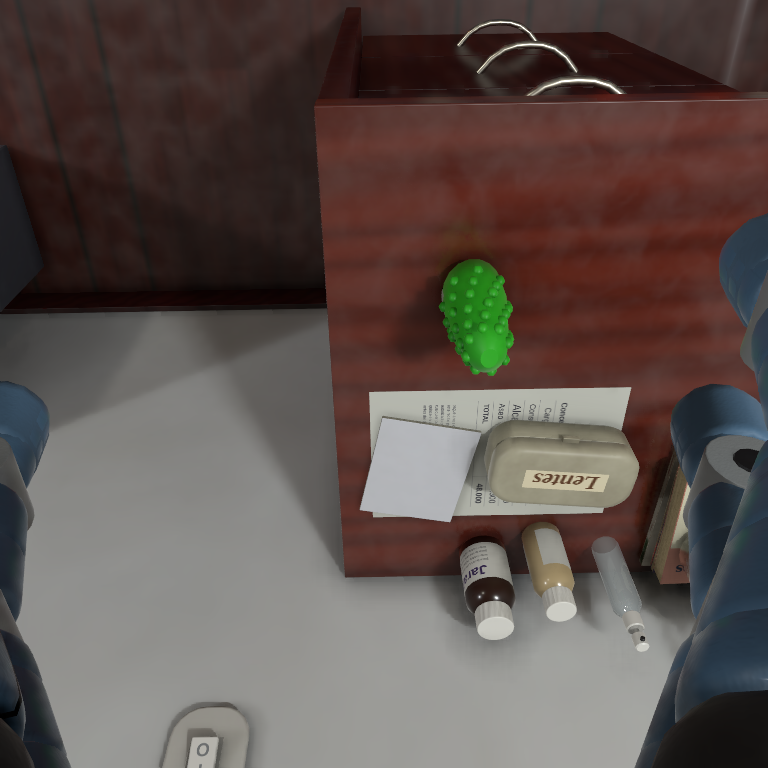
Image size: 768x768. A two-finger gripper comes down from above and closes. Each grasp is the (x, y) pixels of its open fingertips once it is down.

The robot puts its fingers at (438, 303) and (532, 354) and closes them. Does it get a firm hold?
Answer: Yes

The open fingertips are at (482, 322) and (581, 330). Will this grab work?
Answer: No

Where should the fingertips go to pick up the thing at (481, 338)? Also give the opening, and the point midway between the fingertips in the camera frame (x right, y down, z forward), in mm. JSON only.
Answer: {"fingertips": [[439, 339], [523, 316]], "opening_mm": 64, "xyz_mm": [73, -42, 516]}

